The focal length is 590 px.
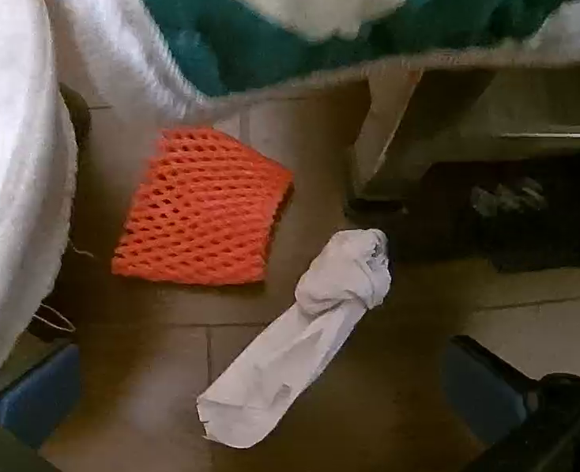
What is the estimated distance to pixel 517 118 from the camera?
26.6cm

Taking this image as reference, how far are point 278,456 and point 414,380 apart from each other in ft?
0.29

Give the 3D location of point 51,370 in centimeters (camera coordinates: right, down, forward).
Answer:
(-5.0, 2.9, 11.9)

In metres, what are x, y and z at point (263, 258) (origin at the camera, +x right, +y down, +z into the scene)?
(-0.015, 0.013, 0.340)

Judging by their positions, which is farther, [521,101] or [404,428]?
[404,428]

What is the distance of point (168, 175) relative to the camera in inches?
13.94

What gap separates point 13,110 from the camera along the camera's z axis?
18.6 centimetres

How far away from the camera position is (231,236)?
1.116 ft

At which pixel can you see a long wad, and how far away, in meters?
[302,333], 0.330 meters

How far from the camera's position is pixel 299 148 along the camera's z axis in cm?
37.6

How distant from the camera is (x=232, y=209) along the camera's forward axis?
347 mm

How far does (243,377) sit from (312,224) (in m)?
0.10

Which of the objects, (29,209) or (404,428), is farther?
(404,428)

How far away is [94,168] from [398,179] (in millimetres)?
187

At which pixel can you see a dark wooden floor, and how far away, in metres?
[143,443], 0.325 metres

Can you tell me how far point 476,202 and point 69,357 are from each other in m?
0.30

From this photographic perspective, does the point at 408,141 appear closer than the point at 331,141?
Yes

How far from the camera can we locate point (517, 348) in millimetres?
346

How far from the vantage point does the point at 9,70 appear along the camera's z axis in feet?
0.62

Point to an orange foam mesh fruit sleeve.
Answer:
(201, 220)
